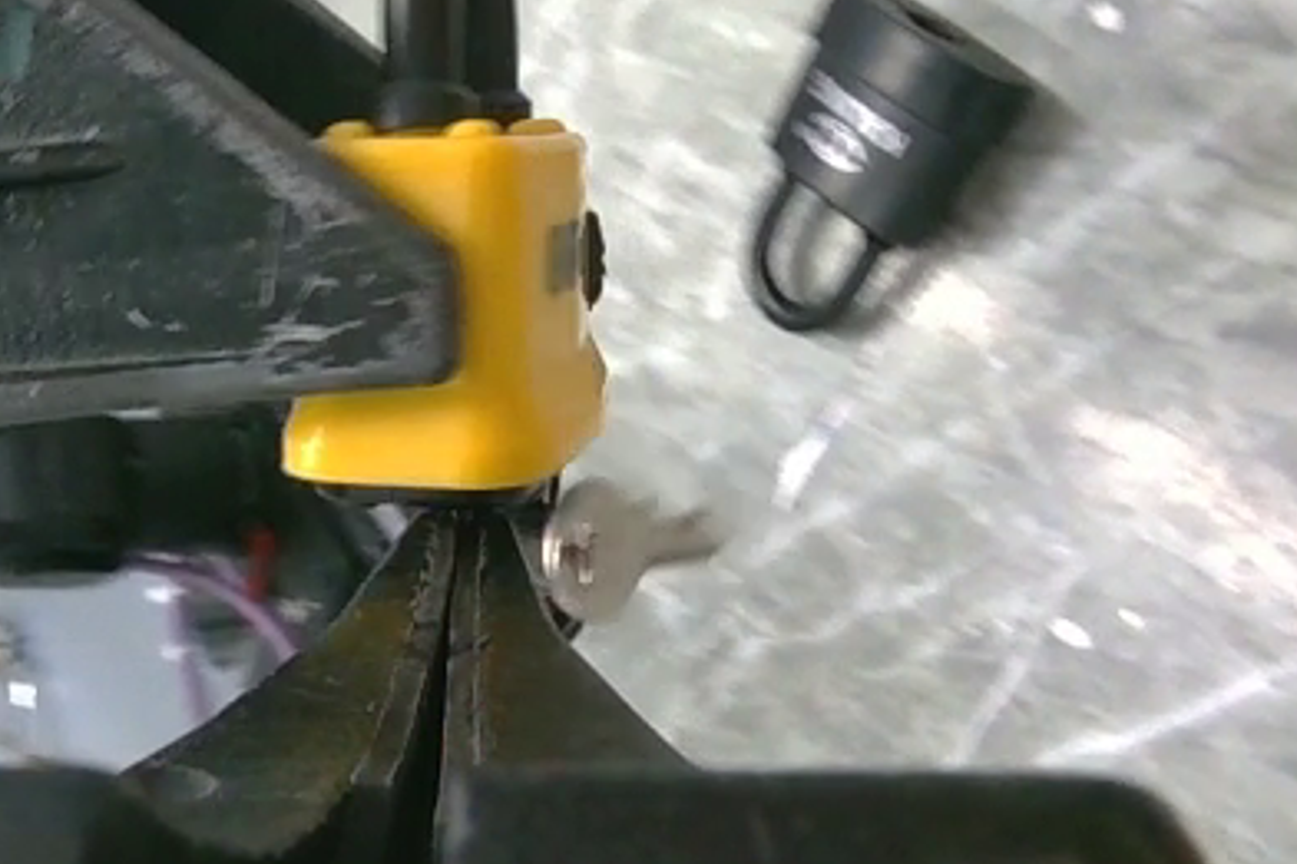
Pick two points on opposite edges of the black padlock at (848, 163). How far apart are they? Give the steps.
True span ~ 5.0 cm
Edge pixels: (781, 118), (941, 225)
Span in the image = sqrt((941 - 781)**2 + (225 - 118)**2) = 192 px
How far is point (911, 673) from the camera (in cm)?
33.6
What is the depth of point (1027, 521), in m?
0.311
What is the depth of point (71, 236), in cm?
12.5
